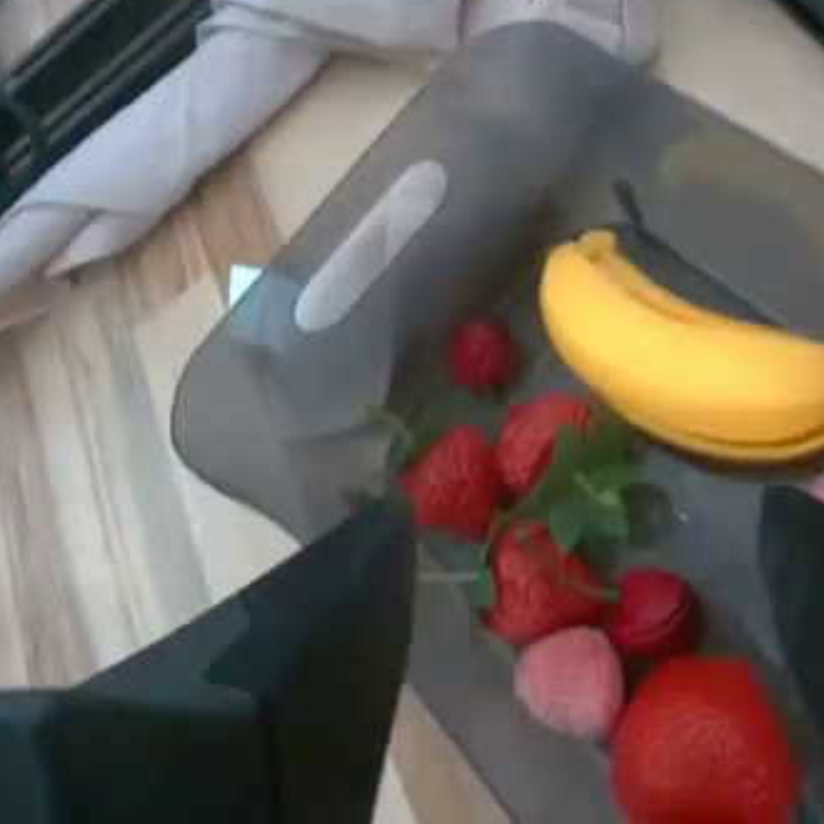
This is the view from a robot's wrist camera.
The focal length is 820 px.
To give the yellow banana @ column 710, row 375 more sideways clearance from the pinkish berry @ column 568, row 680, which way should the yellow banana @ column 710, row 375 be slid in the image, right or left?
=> Right
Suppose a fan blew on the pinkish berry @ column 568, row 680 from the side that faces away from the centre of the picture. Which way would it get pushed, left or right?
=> Left
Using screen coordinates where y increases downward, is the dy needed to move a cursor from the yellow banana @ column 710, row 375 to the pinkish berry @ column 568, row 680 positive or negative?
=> Positive
